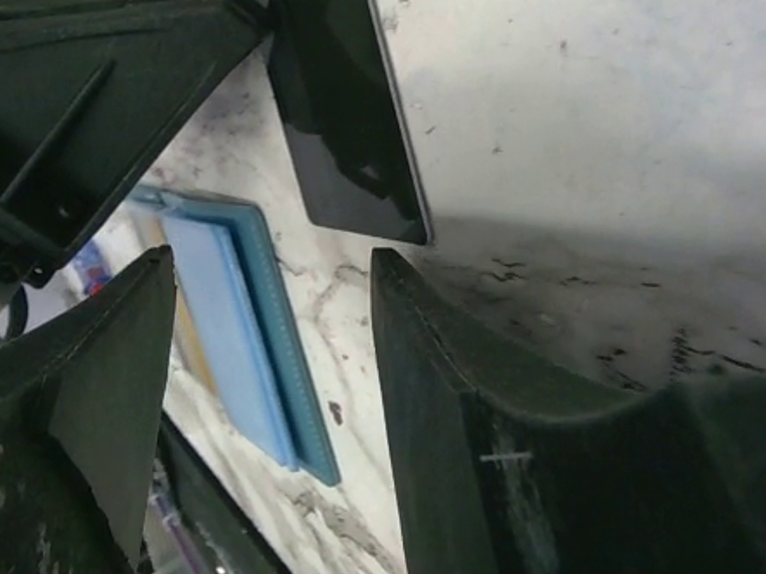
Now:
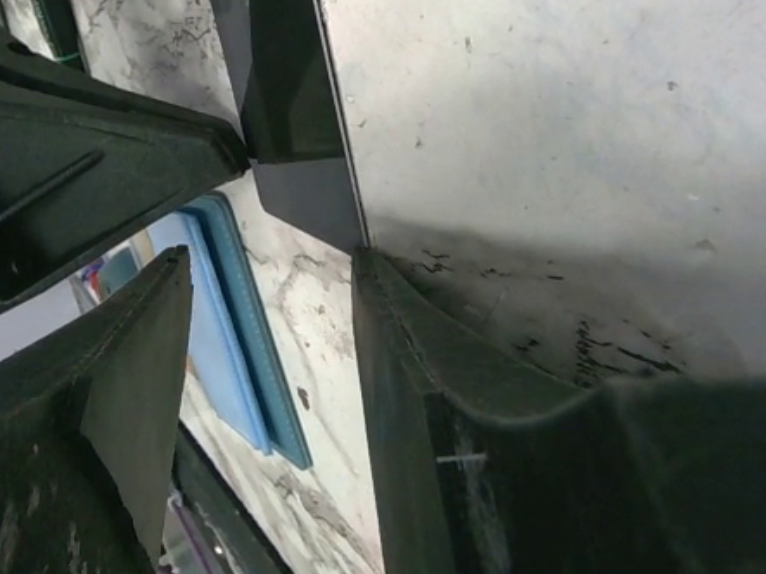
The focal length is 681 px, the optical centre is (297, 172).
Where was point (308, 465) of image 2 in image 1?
[336, 482]
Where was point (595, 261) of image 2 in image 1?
[700, 268]
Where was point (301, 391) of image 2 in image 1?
[333, 405]
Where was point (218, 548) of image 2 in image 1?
[220, 569]
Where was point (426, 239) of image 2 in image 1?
[498, 247]
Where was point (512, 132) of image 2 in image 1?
[610, 136]
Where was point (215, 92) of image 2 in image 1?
[255, 100]
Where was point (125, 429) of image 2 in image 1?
on the gripper
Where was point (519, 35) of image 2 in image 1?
[626, 38]
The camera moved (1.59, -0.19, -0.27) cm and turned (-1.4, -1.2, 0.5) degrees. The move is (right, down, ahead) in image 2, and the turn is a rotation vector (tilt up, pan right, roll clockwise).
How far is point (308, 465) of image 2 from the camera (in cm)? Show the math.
In image 1: (336, 482)
Lens distortion: small
Without the rotation = (336, 482) rotated by (1.4, 1.2, -0.5) degrees = (352, 462)
Shift in x = 352 - 308 = 44 px
Pixels from centre = 352 - 297 = 55 px
Depth = (focal length · move right - pixels from centre · move ahead) / shift = (681 · 1.59 - 55 · (-0.27)) / 44 = (1082.79 - (-14.85)) / 44 = 1097.64 / 44 = 24.9 cm
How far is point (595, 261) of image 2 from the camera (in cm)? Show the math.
In image 1: (700, 268)
Lens distortion: small
Without the rotation = (700, 268) rotated by (1.4, 1.2, -0.5) degrees = (719, 249)
Shift in x = 719 - 595 = 124 px
Pixels from centre = 719 - 297 = 422 px
Depth = (focal length · move right - pixels from centre · move ahead) / shift = (681 · 1.59 - 422 · (-0.27)) / 124 = (1082.79 - (-113.94)) / 124 = 1196.73 / 124 = 9.7 cm
